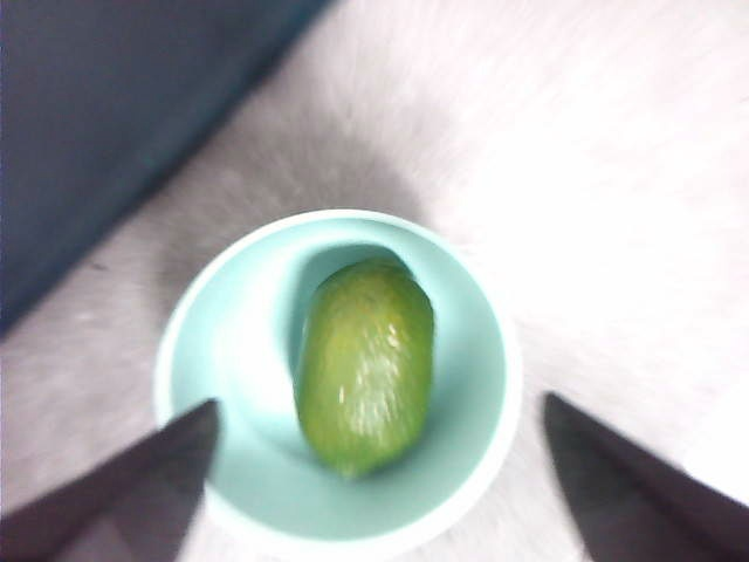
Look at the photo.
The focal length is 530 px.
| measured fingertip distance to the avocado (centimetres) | 6.6 |
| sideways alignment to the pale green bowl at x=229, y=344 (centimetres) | left 6.8 |
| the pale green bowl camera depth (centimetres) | 23.2 |
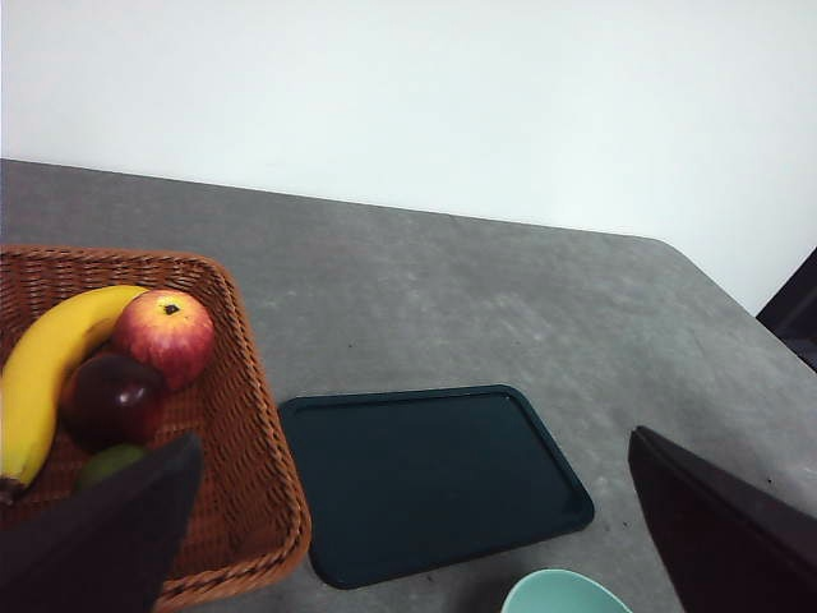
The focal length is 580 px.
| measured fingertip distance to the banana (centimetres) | 37.0 |
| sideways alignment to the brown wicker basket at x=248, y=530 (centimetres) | left 11.2 |
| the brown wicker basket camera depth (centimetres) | 37.9 |
